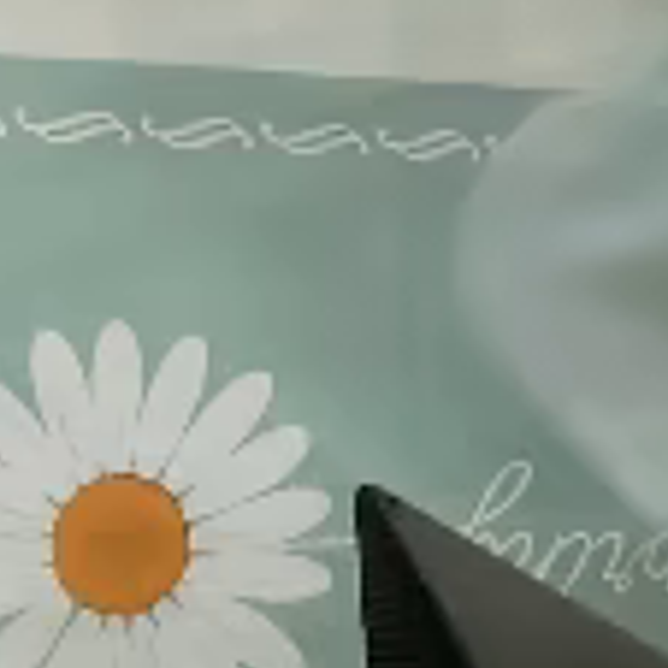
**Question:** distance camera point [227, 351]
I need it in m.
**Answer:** It's about 0.390 m away.

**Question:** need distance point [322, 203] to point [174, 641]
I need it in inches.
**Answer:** About 5.0 in, straight-line.

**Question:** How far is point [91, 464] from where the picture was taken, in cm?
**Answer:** It's about 37.4 cm away.

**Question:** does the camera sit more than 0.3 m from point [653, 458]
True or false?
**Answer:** True.

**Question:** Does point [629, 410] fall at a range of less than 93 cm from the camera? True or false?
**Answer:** True.

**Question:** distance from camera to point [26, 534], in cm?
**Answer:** Approximately 36.6 cm.

